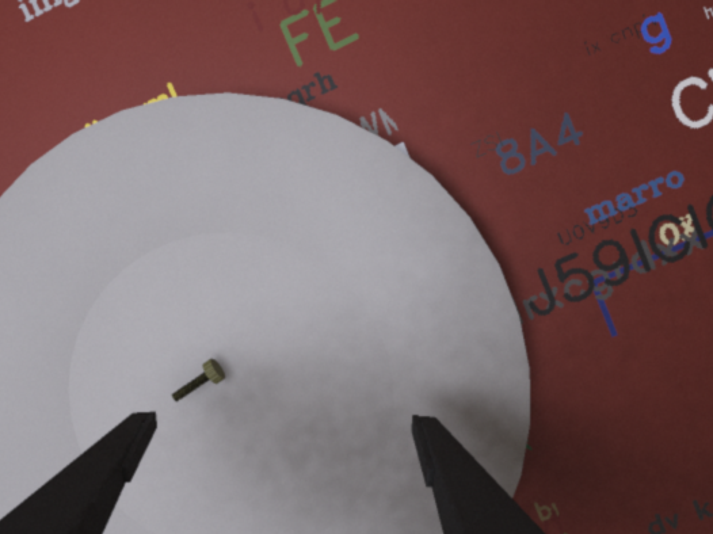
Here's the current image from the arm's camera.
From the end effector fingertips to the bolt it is 5.4 cm.
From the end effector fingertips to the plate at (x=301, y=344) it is 5.3 cm.
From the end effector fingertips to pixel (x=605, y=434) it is 13.1 cm.
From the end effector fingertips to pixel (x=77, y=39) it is 16.7 cm.
